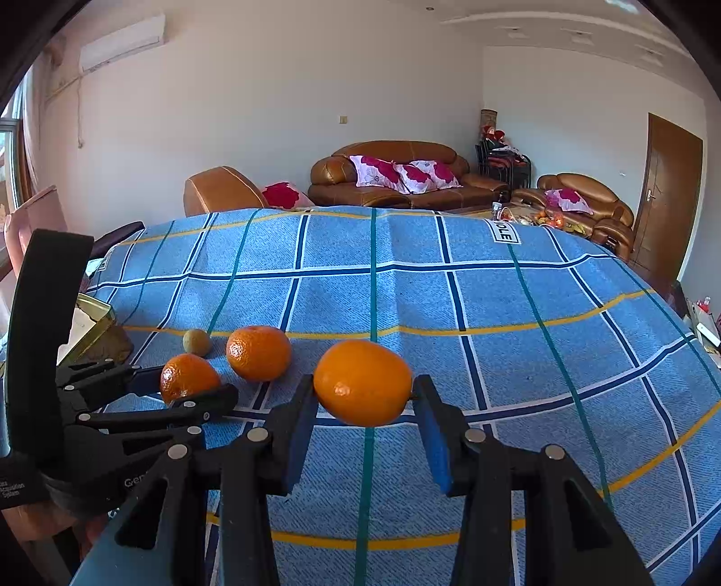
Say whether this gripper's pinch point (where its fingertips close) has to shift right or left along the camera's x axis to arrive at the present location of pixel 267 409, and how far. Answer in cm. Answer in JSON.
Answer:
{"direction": "left", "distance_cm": 6.5}

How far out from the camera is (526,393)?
16.6 cm

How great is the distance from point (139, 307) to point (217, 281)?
123 mm

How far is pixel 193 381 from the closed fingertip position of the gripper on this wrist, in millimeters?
107

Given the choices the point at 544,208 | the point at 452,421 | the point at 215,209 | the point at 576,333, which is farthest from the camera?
the point at 544,208

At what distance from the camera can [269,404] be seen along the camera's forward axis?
17.2 cm

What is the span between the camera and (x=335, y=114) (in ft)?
7.224

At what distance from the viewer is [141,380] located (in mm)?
136

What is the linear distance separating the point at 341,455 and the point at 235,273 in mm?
227

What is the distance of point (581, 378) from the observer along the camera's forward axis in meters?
0.162

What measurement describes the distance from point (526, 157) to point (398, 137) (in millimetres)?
1846

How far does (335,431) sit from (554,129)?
4.223 metres

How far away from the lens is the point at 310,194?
2.296 metres

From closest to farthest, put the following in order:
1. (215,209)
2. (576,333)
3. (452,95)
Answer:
(576,333), (215,209), (452,95)

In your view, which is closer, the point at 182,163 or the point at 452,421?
the point at 452,421

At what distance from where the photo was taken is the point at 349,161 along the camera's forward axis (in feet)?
7.243

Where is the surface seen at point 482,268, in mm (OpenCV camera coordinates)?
(120, -42, 260)

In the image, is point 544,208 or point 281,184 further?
point 544,208

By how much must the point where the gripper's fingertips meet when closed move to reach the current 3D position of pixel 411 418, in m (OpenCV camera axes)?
(0.028, 0.029, 0.028)

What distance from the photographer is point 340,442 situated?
0.149 meters

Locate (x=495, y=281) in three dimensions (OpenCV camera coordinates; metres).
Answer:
(0.129, -0.028, 0.249)

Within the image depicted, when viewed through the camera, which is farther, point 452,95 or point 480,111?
point 480,111

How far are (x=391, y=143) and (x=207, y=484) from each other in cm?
303.8

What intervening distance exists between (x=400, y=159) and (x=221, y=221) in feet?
8.684

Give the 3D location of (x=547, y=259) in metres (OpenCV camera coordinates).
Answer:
(0.209, -0.058, 0.261)

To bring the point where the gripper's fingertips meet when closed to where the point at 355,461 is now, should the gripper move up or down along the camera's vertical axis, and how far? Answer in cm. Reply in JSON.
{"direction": "down", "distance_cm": 4.8}

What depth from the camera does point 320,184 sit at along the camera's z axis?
229.6cm
